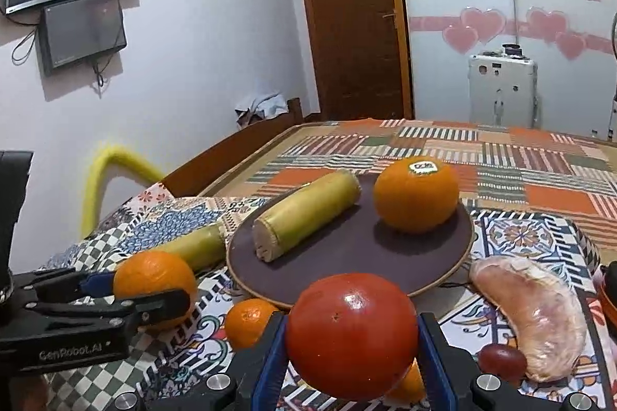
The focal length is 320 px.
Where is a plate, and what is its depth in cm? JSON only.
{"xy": [354, 242], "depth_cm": 26.1}
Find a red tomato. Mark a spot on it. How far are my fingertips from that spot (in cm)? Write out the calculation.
Where the fingertips would meet: pixel (352, 332), depth ≈ 12.9 cm
Red tomato: pixel (352, 326), depth ≈ 9.9 cm
Ahead = object depth - fingertip depth = 9.9 - 12.9 = -3.0 cm
Right of the fingertips ≈ 0.0 cm
Down from the fingertips ≈ -1.0 cm
Distance = √(ahead² + right² + down²) = √((-3.0)² + 0.0² + (-1.0)²) = 3.2 cm
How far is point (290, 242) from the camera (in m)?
0.245
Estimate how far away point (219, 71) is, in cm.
165.0
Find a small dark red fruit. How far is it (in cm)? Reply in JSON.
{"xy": [502, 361], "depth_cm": 14.7}
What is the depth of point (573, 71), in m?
1.430
